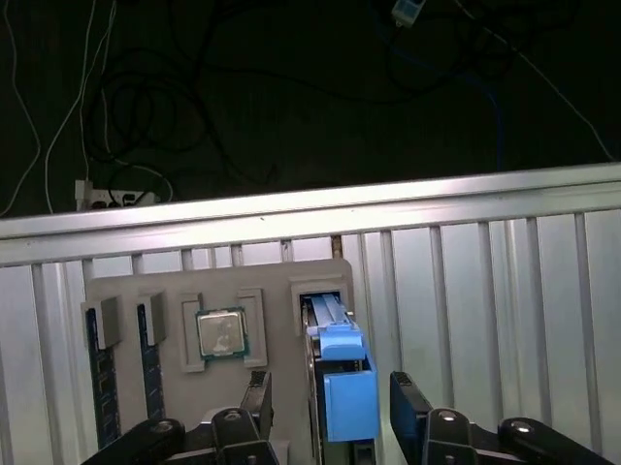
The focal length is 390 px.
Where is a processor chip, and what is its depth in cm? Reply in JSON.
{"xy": [220, 326], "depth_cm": 28.6}
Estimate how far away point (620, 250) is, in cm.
31.1
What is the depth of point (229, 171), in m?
1.123
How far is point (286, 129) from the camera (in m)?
1.123
